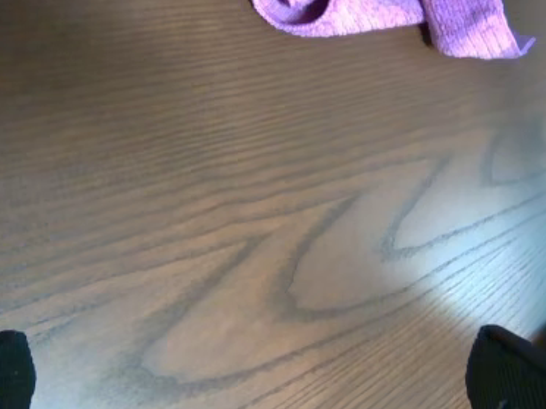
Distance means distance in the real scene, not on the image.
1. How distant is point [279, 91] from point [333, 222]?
The distance from point [333, 222] to point [279, 91] is 9.1 centimetres.
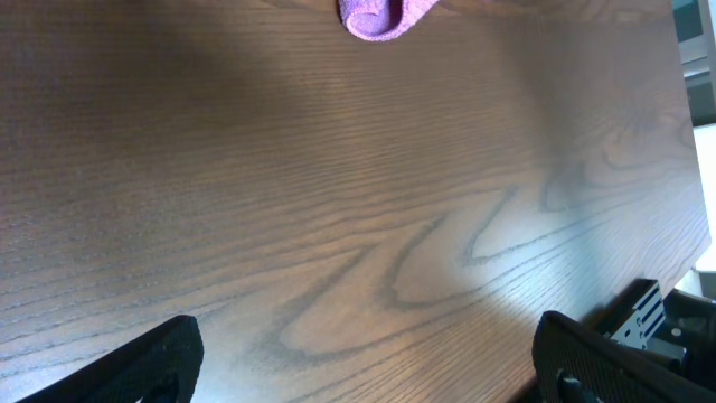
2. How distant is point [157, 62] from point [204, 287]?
The distance from point [204, 287] to point [157, 62] is 13.3 centimetres.
